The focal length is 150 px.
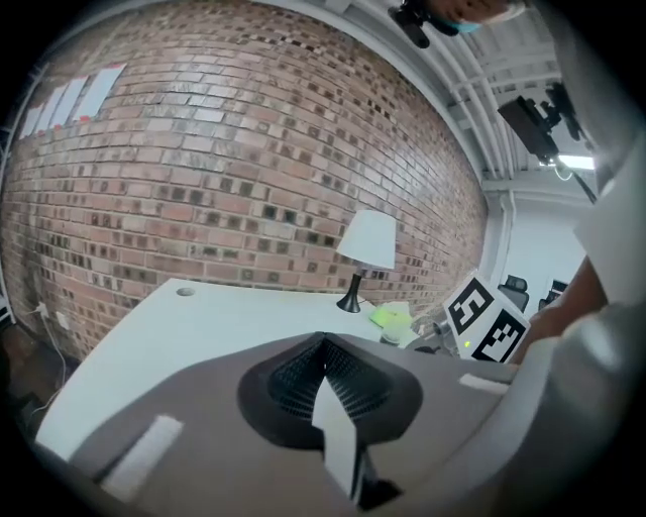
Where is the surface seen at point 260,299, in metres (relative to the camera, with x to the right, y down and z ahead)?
(-0.202, 0.138, 0.474)

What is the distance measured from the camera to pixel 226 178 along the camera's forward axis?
1.416ft

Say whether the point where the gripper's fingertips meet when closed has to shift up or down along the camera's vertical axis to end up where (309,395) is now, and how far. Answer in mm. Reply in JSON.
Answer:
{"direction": "down", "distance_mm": 36}

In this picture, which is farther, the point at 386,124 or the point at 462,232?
the point at 462,232

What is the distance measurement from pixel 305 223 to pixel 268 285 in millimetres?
282

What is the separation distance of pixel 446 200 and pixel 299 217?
1.295 meters

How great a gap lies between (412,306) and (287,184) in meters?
1.212

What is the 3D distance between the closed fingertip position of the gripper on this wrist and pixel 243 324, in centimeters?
31.1

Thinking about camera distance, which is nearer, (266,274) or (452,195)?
(266,274)

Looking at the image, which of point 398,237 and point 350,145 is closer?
point 350,145

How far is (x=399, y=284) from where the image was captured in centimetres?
92.7

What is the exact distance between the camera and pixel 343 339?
9.9 cm

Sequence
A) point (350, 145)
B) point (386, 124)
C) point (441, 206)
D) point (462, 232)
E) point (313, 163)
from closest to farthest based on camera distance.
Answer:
point (313, 163) < point (350, 145) < point (386, 124) < point (441, 206) < point (462, 232)

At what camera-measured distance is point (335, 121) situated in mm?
536

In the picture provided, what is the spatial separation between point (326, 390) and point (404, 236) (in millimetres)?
886

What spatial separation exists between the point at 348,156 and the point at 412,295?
3.382 ft

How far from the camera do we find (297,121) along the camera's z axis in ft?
1.561

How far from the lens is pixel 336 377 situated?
0.286ft

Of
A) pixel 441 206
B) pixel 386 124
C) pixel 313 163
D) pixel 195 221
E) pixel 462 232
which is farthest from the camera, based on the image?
pixel 462 232

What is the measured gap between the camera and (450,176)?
103.3cm

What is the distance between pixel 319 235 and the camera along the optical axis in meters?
0.623

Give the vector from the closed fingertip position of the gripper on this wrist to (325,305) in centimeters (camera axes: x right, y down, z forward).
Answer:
(0.6, 12.6, 44.5)

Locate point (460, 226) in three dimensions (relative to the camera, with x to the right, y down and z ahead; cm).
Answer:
(149.1, -33.5, 127.9)

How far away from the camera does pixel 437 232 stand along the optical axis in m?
1.039

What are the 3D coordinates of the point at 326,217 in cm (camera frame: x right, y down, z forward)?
(1.9, -16.8, 61.9)

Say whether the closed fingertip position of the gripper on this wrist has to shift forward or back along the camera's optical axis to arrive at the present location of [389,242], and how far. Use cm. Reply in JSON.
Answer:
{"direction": "forward", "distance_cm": 36.2}

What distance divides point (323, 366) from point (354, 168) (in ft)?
2.401
